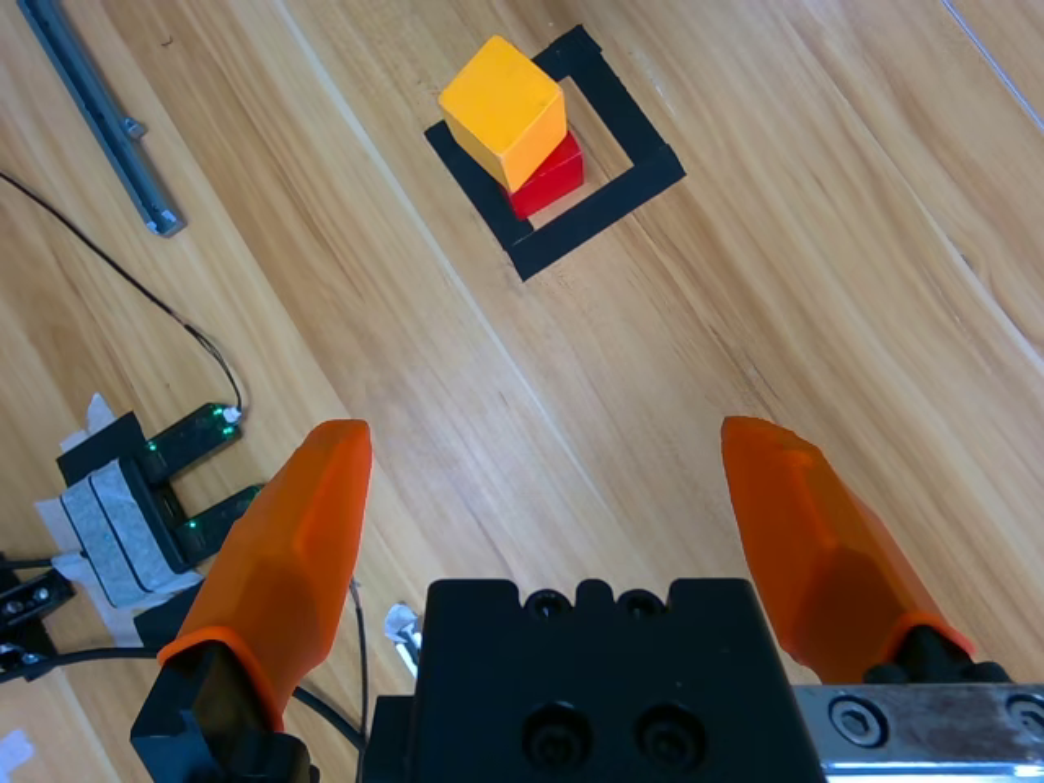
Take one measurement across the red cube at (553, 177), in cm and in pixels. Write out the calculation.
Actual size ≈ 4.6 cm
Opposite edges: (515, 213), (581, 152)
Apparent size = √((581 − 515)² + (213 − 152)²) = 90 px
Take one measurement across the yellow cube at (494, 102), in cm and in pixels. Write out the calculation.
Actual size ≈ 5.2 cm
Opposite edges: (460, 71), (550, 152)
Apparent size = √((550 − 460)² + (152 − 71)²) = 121 px
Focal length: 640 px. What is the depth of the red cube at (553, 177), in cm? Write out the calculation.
Distance from the camera = focal length × actual size / apparent size = 640 × 4.6 / 90 = 32.7 cm
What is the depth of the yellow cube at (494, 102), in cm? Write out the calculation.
Distance from the camera = focal length × actual size / apparent size = 640 × 5.2 / 121 = 27.5 cm
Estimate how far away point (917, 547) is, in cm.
31.4
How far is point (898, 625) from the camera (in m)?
0.09
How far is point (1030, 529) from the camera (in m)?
0.31
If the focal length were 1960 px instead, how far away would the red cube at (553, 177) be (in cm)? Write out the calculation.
Distance from the camera = focal length × actual size / apparent size = 1960 × 4.6 / 90 = 100.2 cm
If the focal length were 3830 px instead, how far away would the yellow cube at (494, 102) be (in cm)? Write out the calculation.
Distance from the camera = focal length × actual size / apparent size = 3830 × 5.2 / 121 = 164.6 cm
